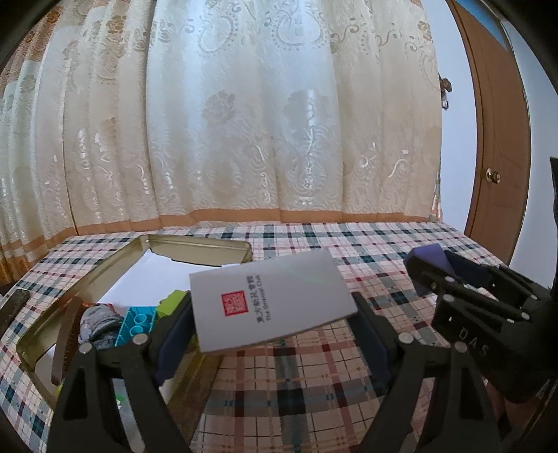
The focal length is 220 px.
The estimated distance from the white box near (270, 303) to the gold tin near (195, 248) is 24.5 cm.
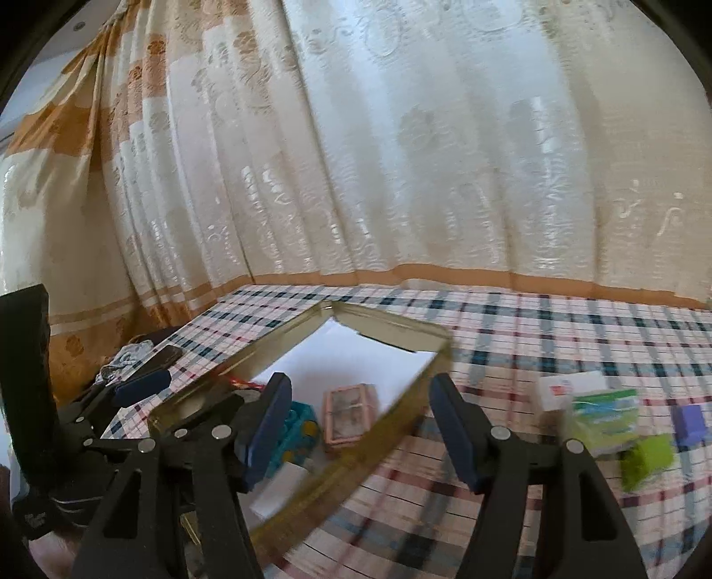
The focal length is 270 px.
The estimated distance from the point at (318, 488) to the pink box near (349, 414) is 8.6 cm.
